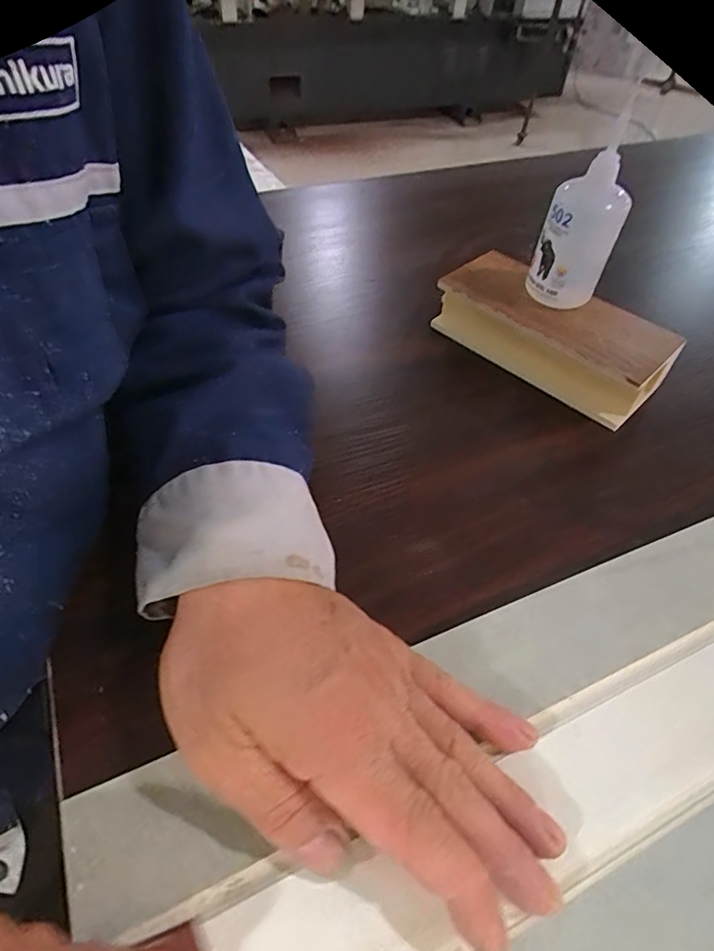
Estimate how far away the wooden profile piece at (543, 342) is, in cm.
39.5
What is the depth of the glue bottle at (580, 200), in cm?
36.0
